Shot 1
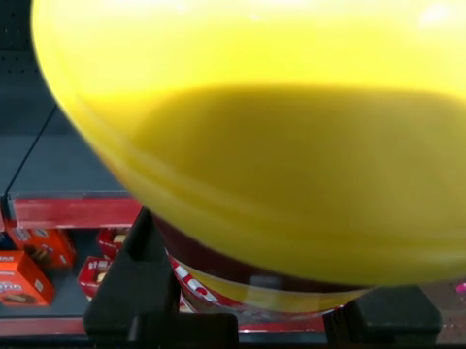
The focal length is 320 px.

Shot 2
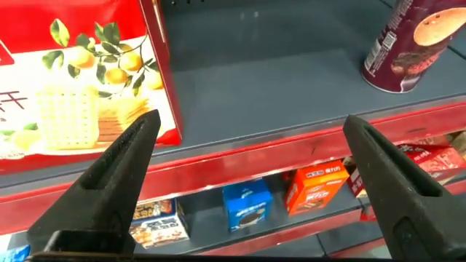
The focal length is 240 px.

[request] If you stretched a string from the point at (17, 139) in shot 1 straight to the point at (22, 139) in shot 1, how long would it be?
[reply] 10 mm
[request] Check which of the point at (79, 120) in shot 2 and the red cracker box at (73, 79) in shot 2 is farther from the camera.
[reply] the point at (79, 120) in shot 2
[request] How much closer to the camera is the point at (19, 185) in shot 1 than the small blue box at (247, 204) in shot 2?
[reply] 113 mm
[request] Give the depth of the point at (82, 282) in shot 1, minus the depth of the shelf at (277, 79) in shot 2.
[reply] 297 mm
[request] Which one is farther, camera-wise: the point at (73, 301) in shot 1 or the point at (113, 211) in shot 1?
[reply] the point at (73, 301) in shot 1
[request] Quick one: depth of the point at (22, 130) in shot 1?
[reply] 458 mm
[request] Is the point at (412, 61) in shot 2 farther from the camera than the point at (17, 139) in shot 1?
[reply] no
